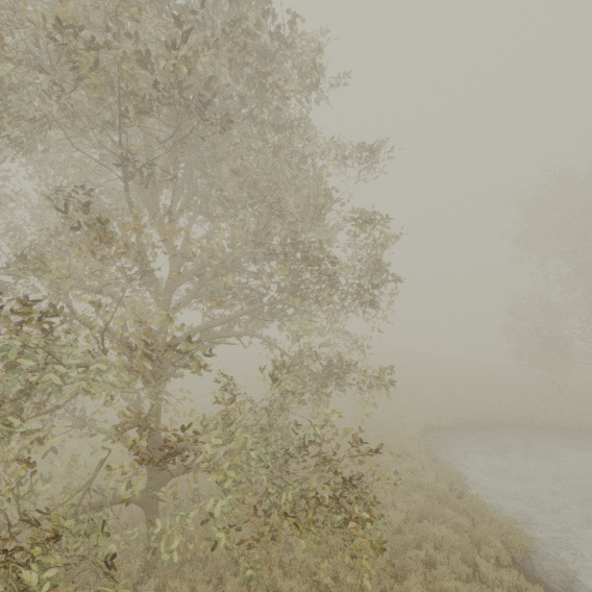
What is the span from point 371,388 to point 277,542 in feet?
15.5

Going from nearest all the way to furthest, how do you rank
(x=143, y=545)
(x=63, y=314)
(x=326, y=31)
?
1. (x=326, y=31)
2. (x=63, y=314)
3. (x=143, y=545)

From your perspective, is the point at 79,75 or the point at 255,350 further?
the point at 255,350

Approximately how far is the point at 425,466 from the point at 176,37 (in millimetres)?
15592

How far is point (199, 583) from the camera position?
26.2 feet

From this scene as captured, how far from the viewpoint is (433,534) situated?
9188 mm

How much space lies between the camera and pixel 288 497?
524 cm

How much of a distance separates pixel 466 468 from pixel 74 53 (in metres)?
17.6

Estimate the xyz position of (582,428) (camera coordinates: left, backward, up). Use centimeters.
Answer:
(-1624, -1902, -751)

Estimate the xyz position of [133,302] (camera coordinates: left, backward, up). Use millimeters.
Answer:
(3652, -7564, -140)

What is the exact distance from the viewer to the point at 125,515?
10.0 meters

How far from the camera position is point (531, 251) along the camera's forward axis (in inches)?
1110

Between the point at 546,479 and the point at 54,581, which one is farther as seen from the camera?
the point at 546,479

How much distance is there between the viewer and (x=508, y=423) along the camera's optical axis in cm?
1959

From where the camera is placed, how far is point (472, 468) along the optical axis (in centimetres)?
1436

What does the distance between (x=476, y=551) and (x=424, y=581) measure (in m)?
1.99

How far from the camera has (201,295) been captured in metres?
10.2

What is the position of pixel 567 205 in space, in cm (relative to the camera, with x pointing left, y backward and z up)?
(-2057, -2486, 686)

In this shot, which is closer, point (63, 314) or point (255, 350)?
point (63, 314)

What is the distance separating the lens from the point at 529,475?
1392 centimetres

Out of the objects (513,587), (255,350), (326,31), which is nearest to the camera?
(326,31)

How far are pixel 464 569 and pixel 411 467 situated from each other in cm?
511
